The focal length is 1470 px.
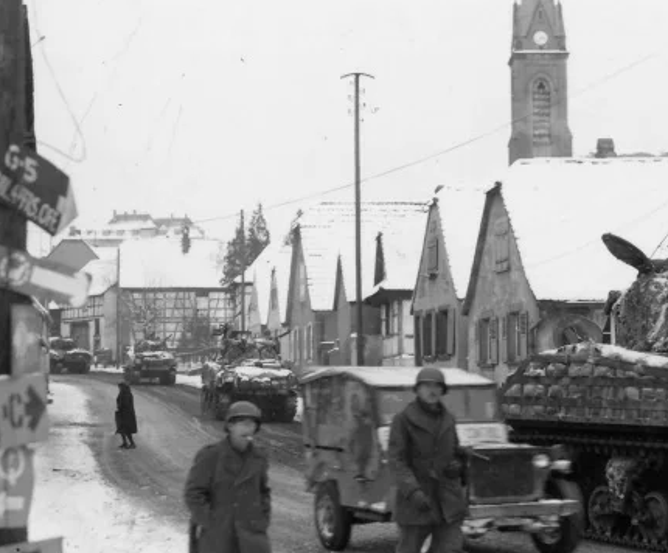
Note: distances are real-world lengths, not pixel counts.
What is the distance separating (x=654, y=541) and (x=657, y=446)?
975 millimetres

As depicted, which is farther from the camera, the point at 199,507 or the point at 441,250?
the point at 441,250

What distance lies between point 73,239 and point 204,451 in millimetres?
3775

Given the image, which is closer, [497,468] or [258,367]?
[497,468]

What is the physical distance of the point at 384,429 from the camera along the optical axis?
43.5ft

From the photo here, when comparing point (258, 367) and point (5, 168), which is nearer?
point (5, 168)

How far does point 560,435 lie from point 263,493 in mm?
7781

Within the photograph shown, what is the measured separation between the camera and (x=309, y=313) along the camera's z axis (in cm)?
5780

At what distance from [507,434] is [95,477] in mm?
8977

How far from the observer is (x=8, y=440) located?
4.94 m

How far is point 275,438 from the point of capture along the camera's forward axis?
1168 inches

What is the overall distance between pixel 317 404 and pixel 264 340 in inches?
1094

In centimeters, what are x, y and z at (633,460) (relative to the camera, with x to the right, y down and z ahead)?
(298, 184, 1453)

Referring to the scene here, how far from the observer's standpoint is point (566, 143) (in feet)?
258

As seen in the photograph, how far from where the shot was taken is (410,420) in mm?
10021

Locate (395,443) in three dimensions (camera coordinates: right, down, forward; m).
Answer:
(0.42, 1.14, 9.99)

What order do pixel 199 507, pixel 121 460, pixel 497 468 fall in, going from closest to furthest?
1. pixel 199 507
2. pixel 497 468
3. pixel 121 460

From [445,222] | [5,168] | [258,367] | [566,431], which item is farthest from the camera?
[445,222]

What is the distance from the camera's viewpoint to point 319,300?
5640cm

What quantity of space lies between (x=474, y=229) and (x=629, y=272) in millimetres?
10075

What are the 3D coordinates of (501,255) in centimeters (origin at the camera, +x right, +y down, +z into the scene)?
(423, -53, 3700)

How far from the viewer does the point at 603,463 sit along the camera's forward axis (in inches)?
611

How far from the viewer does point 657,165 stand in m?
37.3
